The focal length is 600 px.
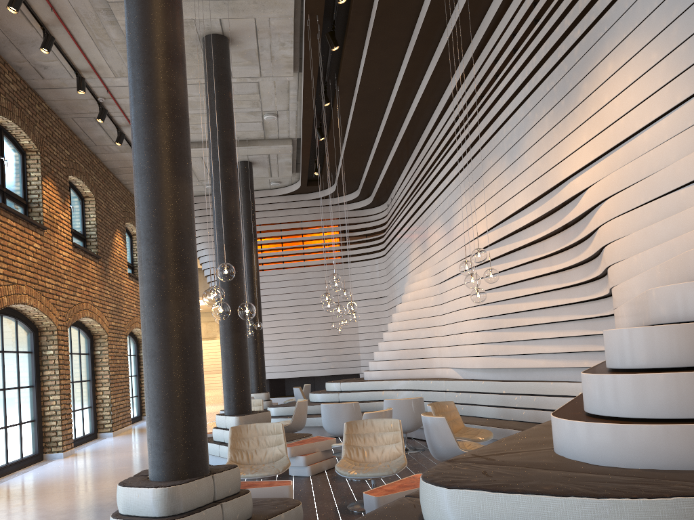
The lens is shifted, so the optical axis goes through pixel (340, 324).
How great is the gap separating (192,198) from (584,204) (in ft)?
11.2

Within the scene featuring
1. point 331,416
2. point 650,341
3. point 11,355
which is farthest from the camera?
point 11,355

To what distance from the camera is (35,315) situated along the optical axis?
9.73 m

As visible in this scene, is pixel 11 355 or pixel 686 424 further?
pixel 11 355

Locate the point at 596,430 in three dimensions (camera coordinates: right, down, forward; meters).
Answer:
(0.99, 0.41, 2.31)

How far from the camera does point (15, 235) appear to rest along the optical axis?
29.1 feet

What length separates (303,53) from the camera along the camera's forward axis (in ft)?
29.5

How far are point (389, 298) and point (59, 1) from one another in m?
9.65

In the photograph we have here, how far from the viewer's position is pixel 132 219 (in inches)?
627

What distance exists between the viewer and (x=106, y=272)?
43.6 feet

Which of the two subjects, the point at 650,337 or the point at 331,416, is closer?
the point at 650,337

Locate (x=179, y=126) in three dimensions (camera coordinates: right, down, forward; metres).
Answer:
(-1.04, -1.28, 3.85)

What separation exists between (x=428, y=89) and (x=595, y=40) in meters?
4.65

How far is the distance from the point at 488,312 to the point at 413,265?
4.11 metres

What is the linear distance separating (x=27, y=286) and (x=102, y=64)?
3607 mm

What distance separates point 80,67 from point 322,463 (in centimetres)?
711

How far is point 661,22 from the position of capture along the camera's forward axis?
157 inches

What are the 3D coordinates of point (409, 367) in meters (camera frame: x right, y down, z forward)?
(1.24, 0.78, 10.78)

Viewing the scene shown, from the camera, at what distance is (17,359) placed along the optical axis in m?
9.47

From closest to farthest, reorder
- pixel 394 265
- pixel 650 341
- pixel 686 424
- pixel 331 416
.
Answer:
pixel 686 424, pixel 650 341, pixel 331 416, pixel 394 265

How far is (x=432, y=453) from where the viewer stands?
233 inches

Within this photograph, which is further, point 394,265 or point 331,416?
point 394,265

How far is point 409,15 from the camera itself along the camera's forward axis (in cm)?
778
